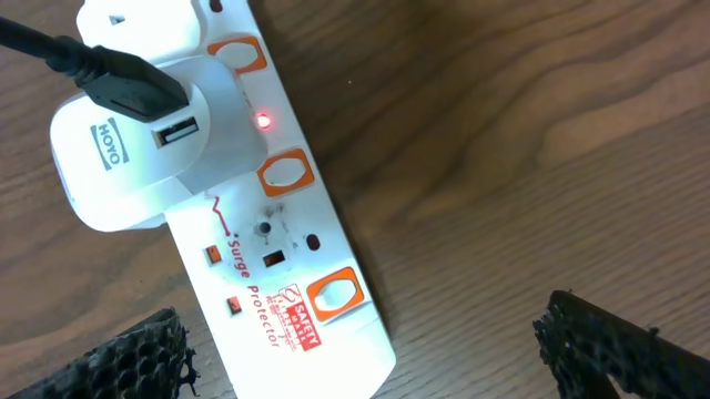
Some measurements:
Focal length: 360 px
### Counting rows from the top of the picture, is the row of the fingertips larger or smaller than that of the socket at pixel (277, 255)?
larger

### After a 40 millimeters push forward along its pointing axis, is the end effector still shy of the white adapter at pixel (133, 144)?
no

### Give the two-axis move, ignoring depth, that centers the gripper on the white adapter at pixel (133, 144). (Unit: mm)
left by 62 millimeters, up by 43 millimeters

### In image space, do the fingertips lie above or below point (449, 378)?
above

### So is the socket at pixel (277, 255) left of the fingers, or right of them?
left

